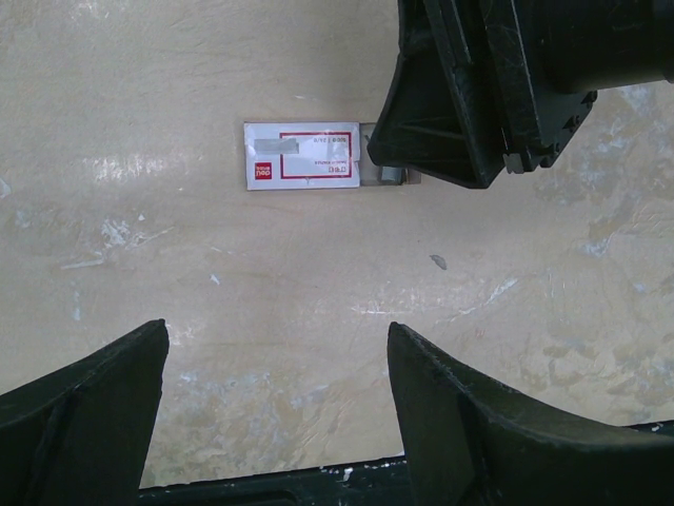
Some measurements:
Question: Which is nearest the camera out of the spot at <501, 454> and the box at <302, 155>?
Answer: spot at <501, 454>

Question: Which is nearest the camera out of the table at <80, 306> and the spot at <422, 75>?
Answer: spot at <422, 75>

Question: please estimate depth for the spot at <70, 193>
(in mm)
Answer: 259

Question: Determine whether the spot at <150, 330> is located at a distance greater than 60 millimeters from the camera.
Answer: Yes.

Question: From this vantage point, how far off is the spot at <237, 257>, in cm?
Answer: 28.4

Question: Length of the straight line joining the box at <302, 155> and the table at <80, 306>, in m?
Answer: 0.168

